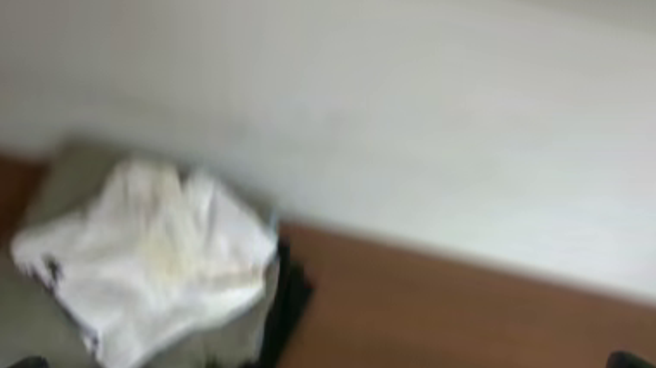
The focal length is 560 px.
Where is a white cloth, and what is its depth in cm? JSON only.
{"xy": [149, 261], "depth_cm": 56.2}
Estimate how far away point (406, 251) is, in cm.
74.7
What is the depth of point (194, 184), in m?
0.640
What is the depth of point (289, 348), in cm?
61.5
